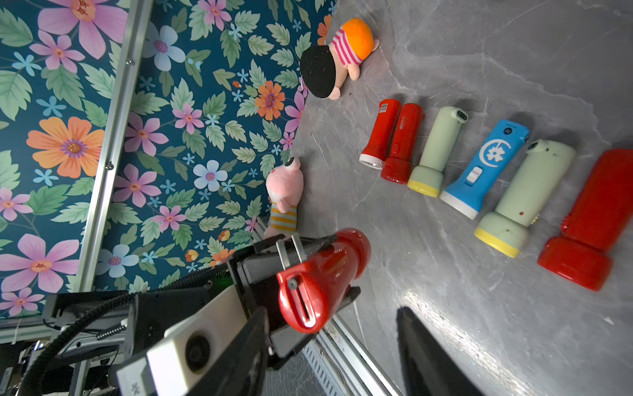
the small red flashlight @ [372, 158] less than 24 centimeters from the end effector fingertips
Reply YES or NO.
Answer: NO
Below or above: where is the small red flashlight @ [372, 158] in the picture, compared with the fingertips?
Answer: above
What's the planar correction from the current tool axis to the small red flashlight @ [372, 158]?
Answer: 7.7 centimeters to the right, 3.5 centimeters down
